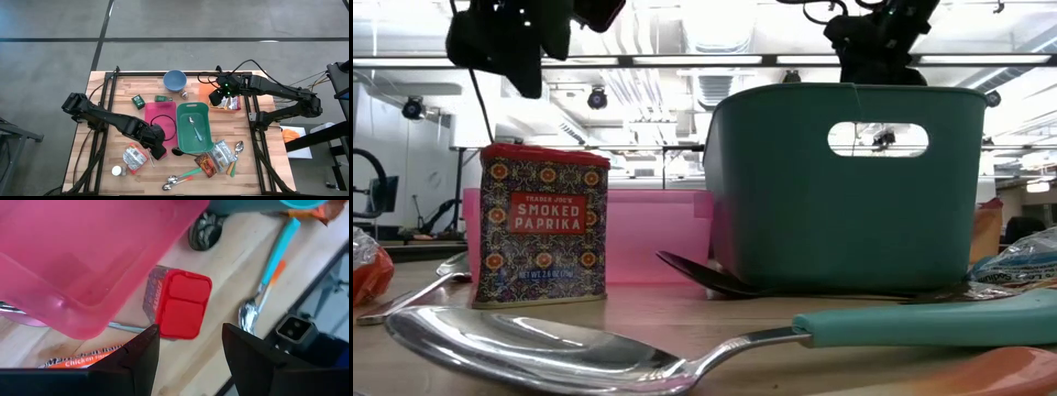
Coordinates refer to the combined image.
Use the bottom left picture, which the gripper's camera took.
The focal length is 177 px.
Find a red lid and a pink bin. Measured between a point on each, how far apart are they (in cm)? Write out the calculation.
Red lid: at (183, 306), depth ≈ 16.4 cm
Pink bin: at (82, 260), depth ≈ 19.9 cm
Difference in the image plane ≈ 12.4 cm
Depth difference = 19.9 - 16.4 = 3.5 cm
Distance = √(difference in the image plane² + depth difference²) = √(12.4² + 3.5²) = 12.9 cm
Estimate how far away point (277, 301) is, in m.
0.311
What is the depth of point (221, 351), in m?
0.295
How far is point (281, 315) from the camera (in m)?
0.322
